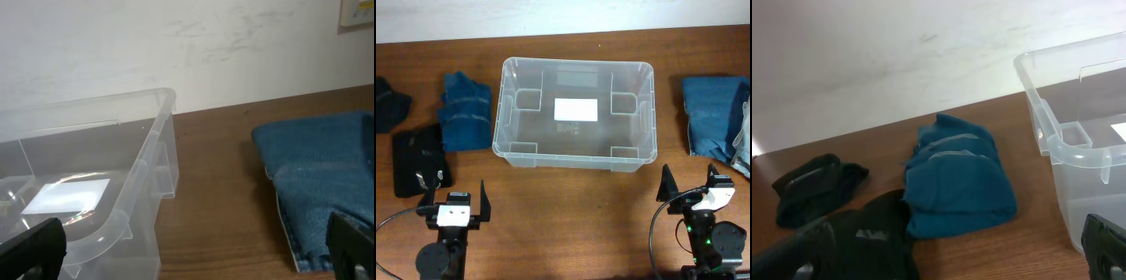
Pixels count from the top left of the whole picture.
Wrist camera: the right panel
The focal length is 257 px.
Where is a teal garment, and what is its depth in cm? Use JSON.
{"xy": [956, 186], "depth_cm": 27.7}
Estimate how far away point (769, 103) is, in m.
0.616
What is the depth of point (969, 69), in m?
0.591
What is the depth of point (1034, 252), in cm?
26.1
